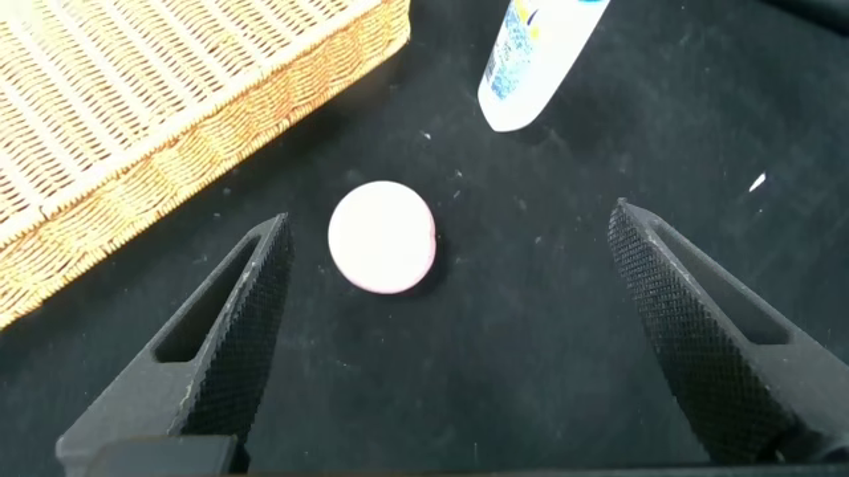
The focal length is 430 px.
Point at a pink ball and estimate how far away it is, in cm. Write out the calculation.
Pixel: (381, 232)
Edge pixels: (382, 182), (382, 293)
Size in the image = 293 - 182 = 111 px
True size ≈ 6.7 cm
Distance from the camera = focal length * true size / size in the image = 430 * 6.7 / 111 = 26.0 cm
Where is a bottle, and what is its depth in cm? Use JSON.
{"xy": [549, 25], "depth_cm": 22.3}
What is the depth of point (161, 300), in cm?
26.7
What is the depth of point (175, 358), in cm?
7.6
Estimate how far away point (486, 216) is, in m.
0.30
